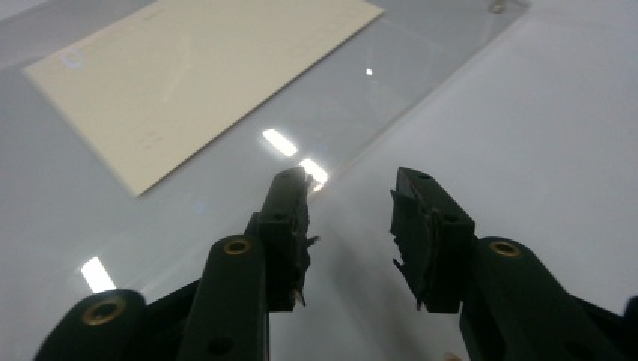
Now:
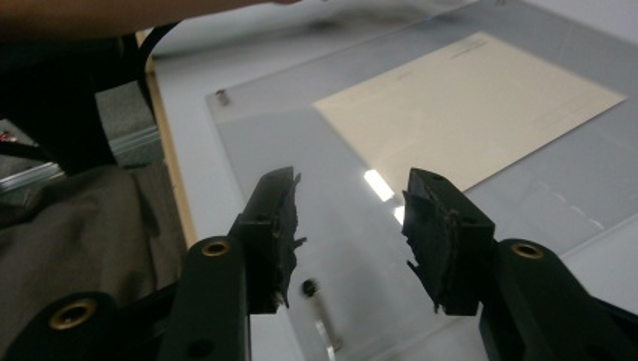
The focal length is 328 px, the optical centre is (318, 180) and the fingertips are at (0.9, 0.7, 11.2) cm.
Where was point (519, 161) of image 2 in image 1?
[282, 90]
